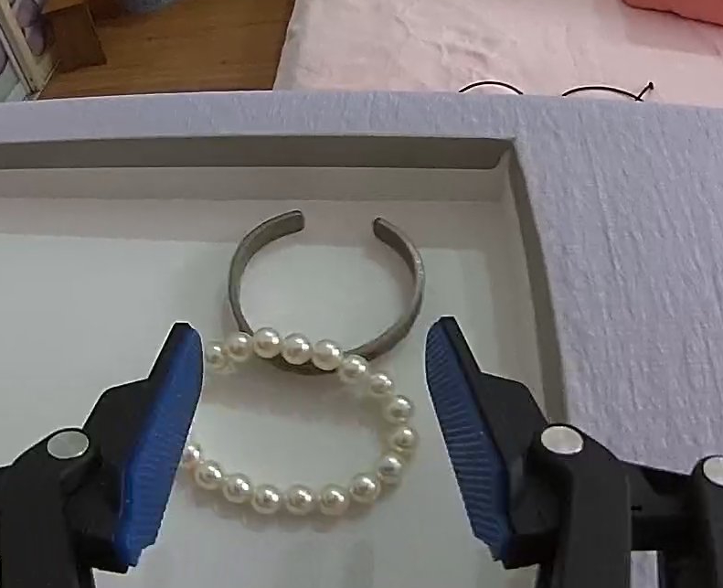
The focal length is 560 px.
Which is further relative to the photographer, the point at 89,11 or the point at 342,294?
the point at 89,11

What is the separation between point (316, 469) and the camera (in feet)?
0.546

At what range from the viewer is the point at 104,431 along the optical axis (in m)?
0.083

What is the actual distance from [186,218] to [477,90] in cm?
58.5

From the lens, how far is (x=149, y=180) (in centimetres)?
21.4

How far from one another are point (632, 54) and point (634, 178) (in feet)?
2.208

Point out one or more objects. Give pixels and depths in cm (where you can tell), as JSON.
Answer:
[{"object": "shallow white rectangular tray", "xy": [170, 177], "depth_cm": 21.3}, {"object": "white pearl bracelet", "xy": [309, 433]}, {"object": "open grey metal cuff bangle", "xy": [326, 284]}]

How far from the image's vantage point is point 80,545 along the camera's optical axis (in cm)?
6.5

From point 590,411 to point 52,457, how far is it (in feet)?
0.518

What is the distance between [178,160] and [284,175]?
1.68 inches

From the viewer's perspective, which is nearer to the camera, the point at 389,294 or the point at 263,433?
the point at 263,433

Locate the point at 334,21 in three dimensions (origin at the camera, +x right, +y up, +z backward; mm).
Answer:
(-37, 419, -801)

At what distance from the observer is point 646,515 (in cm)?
7.3

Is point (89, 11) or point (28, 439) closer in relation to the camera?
point (28, 439)

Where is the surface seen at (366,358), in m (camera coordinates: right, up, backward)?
(0.002, -0.021, -0.182)

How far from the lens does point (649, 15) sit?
80.2 cm

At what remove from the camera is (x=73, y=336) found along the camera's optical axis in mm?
191

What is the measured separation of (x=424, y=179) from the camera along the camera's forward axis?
206 mm
